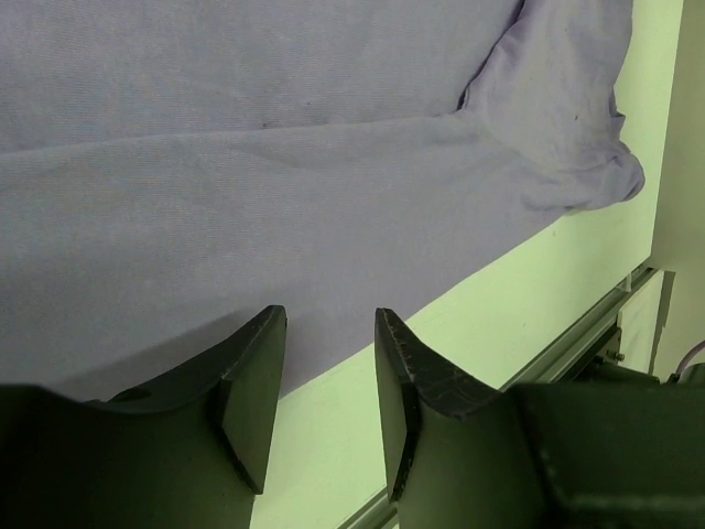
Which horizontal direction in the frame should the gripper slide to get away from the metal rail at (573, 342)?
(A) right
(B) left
(B)
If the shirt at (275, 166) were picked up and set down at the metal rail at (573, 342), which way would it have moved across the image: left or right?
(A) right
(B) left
(A)
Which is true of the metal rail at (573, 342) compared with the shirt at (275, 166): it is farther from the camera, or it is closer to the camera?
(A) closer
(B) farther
(B)
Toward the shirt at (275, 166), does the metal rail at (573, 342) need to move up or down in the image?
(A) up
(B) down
(A)
